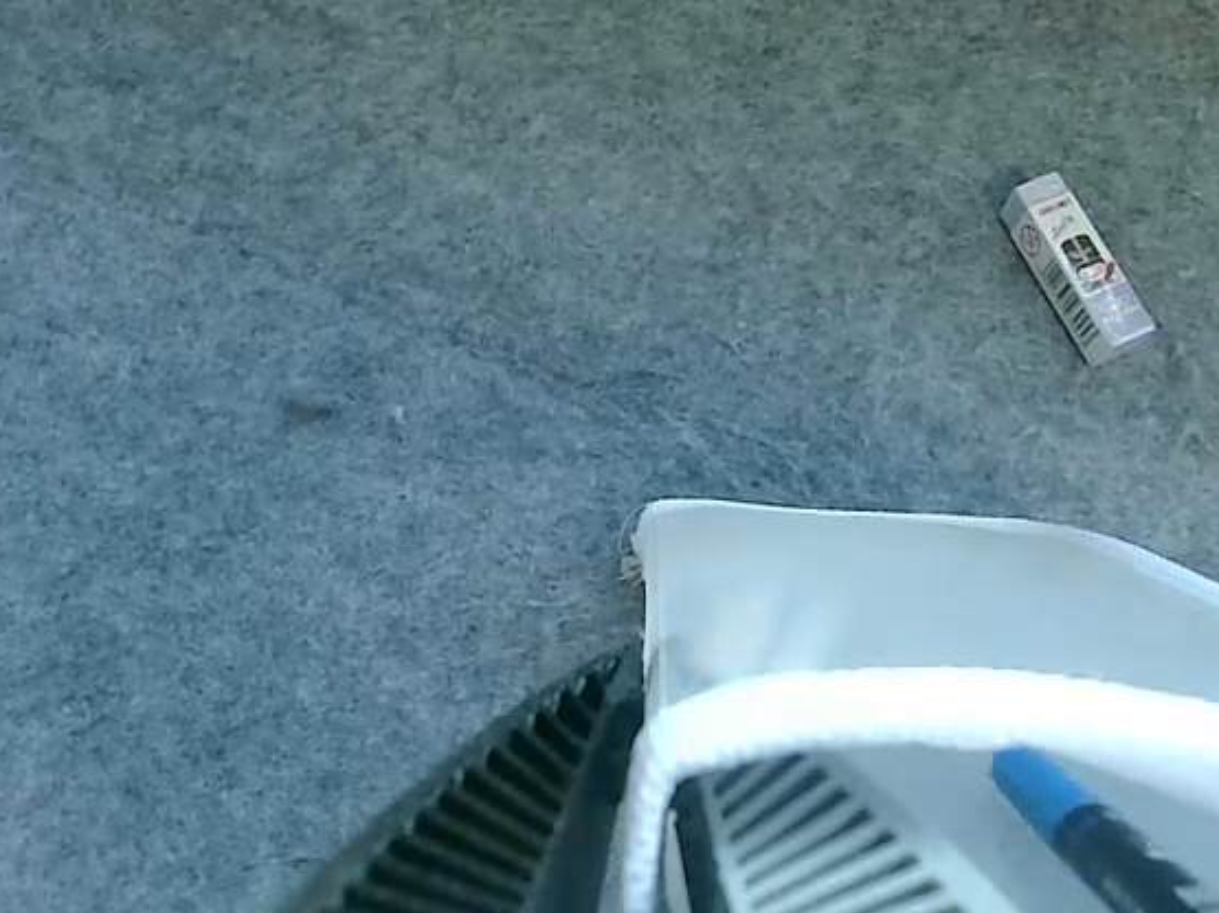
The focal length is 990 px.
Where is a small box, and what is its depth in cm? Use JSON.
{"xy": [1094, 297], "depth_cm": 29.3}
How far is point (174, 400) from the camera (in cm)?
29.9
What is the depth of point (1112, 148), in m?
0.322
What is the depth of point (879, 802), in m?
0.100
